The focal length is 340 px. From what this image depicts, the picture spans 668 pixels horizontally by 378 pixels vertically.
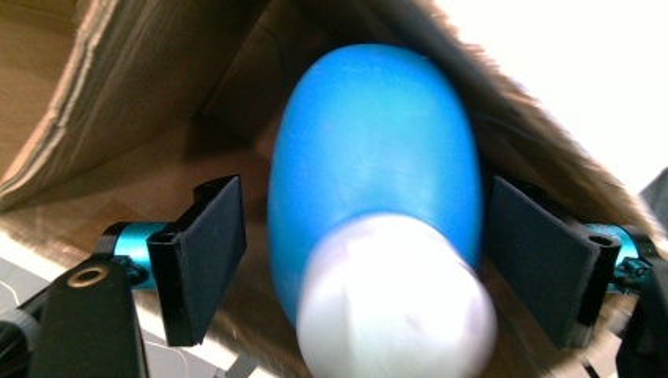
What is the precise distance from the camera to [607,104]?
240 mm

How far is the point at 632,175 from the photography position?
25.9cm

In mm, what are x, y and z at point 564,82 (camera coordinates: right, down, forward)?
(159, -73, 234)

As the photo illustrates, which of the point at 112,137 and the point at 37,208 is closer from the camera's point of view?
the point at 37,208

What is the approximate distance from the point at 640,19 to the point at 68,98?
31.1cm

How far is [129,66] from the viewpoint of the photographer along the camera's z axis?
8.7 centimetres

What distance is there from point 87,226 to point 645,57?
0.33m

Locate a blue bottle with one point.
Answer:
(374, 158)

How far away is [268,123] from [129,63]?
14.9cm

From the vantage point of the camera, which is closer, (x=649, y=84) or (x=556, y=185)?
(x=556, y=185)

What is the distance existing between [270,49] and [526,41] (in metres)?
0.17

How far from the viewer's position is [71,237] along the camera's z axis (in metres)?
0.08

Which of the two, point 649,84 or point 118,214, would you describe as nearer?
point 118,214

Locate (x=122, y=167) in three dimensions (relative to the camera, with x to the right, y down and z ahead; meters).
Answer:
(-0.076, -0.008, 0.122)

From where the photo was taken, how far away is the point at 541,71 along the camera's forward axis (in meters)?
0.23

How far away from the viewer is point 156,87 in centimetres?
11.6

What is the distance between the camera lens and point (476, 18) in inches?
8.60

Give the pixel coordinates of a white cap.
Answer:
(394, 304)

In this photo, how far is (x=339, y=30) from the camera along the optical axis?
0.19 metres
